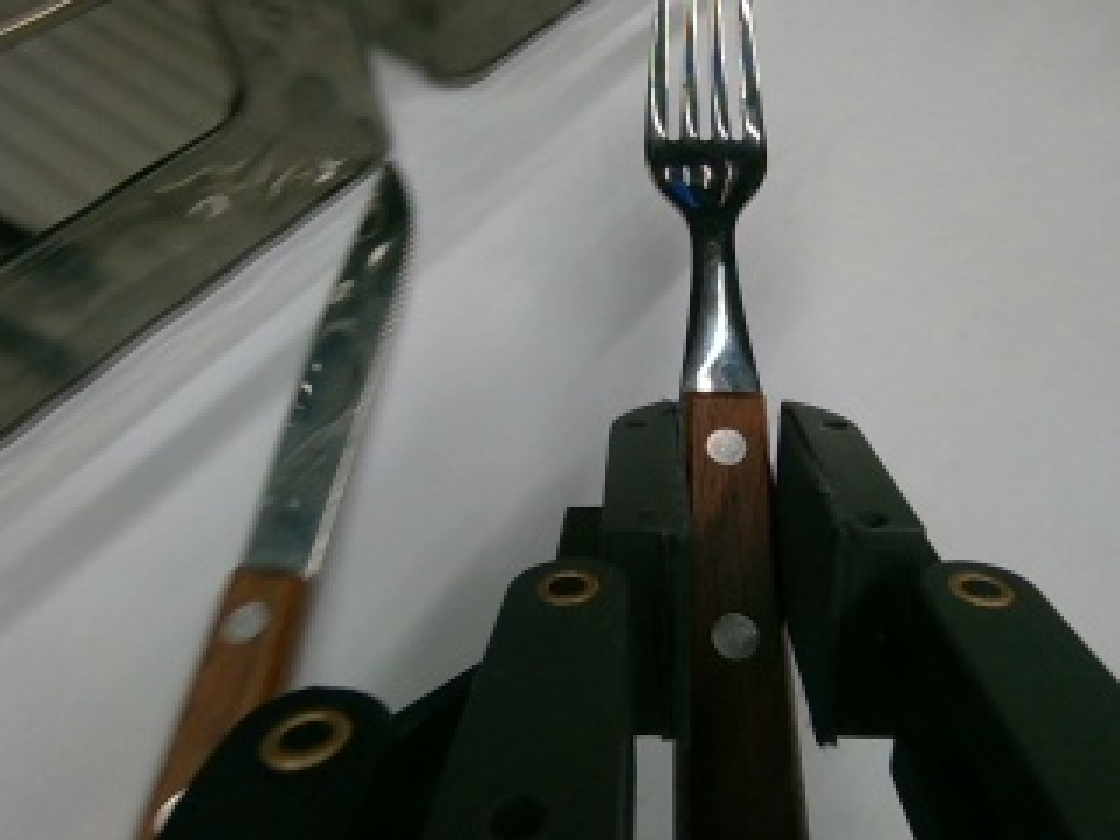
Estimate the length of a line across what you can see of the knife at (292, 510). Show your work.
Real size ~ 1.3 cm
Edge pixels: (263, 500), (329, 524)
Size in pixels = sqrt((329 - 263)**2 + (524 - 500)**2) = 70 px
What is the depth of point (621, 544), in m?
0.077
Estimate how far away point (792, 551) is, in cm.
8.7
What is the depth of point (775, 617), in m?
0.086
